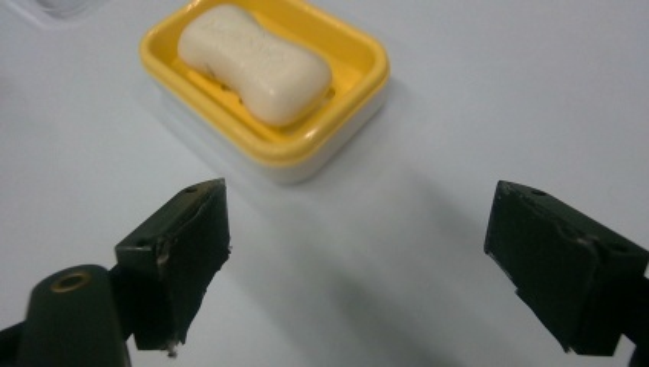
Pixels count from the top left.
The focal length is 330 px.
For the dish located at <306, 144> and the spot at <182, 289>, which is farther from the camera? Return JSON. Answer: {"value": "dish located at <306, 144>"}
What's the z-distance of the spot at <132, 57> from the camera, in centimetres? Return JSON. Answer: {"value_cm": 23.7}
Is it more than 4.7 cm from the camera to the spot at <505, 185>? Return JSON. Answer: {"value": true}
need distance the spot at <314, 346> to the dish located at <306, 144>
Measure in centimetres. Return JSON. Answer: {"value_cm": 9.2}
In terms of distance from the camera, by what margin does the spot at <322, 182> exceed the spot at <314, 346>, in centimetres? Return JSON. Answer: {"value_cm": 3.6}
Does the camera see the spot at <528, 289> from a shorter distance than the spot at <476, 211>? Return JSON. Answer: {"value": true}
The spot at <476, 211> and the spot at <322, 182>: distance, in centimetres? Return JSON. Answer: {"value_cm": 8.3}
